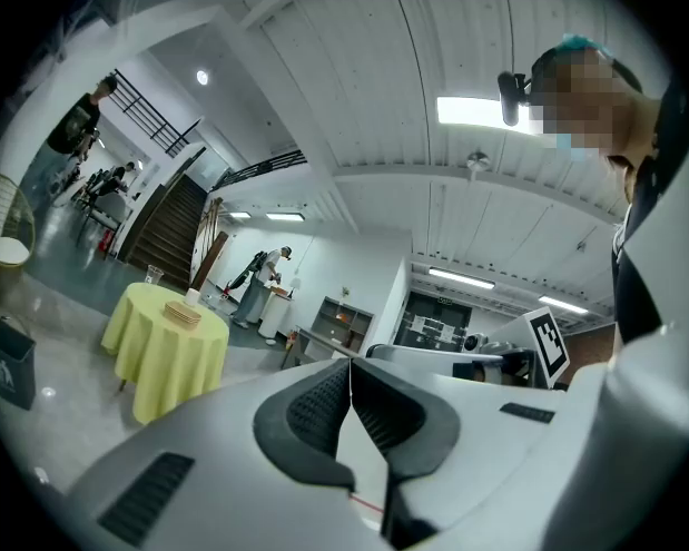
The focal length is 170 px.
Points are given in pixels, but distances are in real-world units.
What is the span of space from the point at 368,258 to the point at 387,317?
1.04 metres

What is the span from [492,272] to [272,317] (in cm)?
409.8

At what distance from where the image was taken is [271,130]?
4652 mm

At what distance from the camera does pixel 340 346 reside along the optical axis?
221.1 centimetres

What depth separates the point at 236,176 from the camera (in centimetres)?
459.7

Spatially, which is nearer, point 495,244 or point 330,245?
point 495,244

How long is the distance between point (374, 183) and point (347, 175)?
1.333ft

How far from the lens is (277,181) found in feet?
8.89

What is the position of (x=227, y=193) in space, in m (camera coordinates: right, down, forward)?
(-3.176, -2.249, 3.795)

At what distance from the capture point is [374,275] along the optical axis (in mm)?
2646

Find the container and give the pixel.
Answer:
(183, 315)

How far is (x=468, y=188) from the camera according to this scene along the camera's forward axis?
60.68 inches

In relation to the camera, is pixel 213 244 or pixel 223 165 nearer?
pixel 213 244

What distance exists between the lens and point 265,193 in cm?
317.8

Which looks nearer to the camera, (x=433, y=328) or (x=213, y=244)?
(x=213, y=244)

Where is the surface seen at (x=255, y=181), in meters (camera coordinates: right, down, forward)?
(-1.937, -2.040, 3.157)

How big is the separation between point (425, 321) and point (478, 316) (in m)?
1.51

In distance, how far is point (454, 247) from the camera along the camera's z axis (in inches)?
101.32
